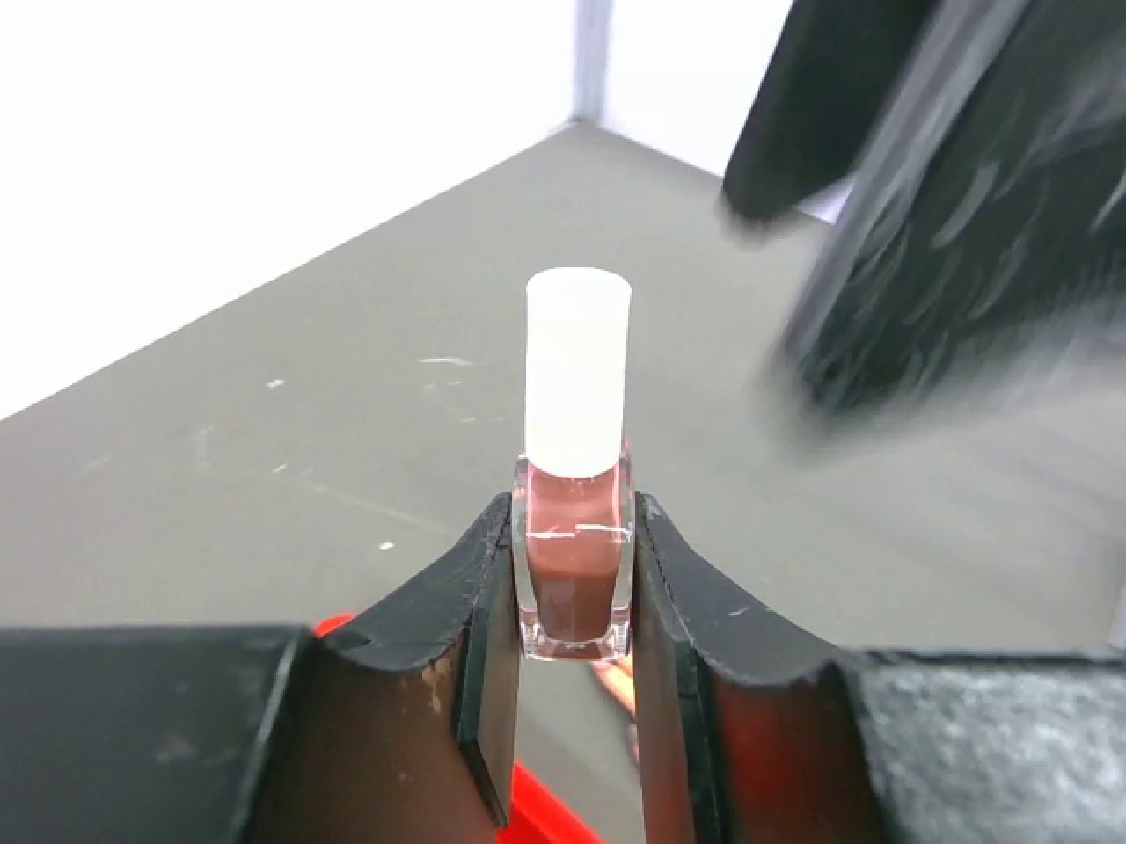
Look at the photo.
- How wide is the nail polish bottle near x=572, y=493 from the gripper's point of view? Report lengths in centimeters.
= 1.9
